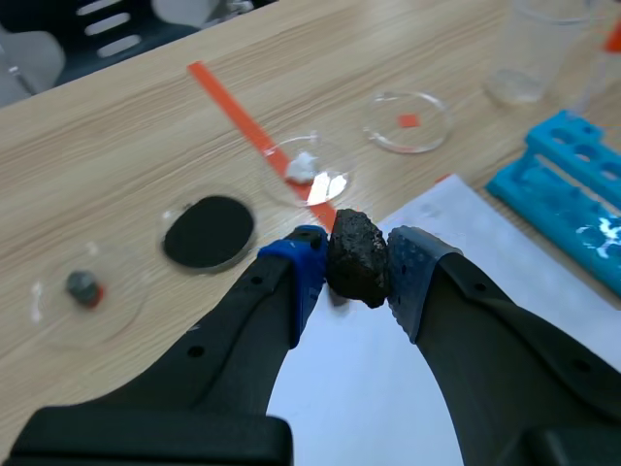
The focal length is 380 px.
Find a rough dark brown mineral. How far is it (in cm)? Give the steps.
Position in the image: (356, 267)
Endpoints: (327, 258), (387, 258)
Size in pixels = 387 - 327 = 60 px
Real size: about 2.1 cm
Depth = focal length * real size / size in pixels = 380 * 2.1 / 60 = 13.3 cm
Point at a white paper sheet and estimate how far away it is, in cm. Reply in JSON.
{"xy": [356, 393], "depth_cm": 26.7}
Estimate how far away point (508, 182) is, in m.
0.345
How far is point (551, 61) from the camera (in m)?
0.387
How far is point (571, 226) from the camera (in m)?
0.318
